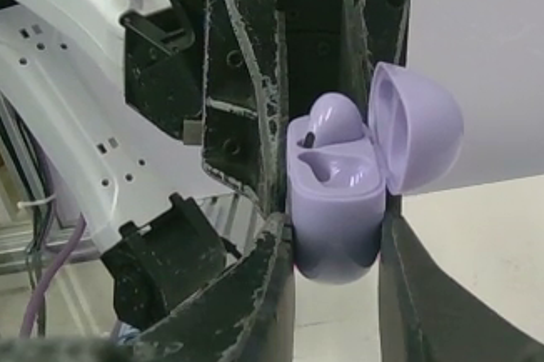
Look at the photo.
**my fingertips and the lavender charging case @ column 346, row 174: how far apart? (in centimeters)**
The fingertips are 1.5 centimeters from the lavender charging case.

